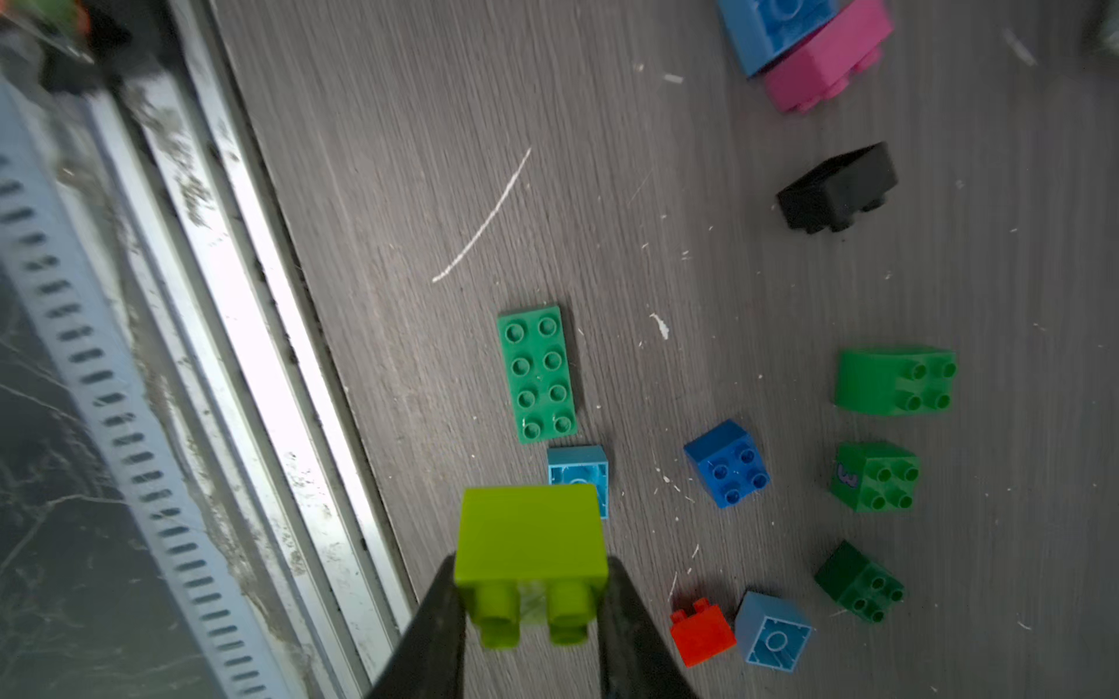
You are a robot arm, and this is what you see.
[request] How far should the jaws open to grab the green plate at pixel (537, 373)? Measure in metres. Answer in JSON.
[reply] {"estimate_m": 0.031}
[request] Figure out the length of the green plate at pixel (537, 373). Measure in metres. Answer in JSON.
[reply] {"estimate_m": 0.063}
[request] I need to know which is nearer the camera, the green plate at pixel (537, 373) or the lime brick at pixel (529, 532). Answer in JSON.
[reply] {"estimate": "lime brick"}
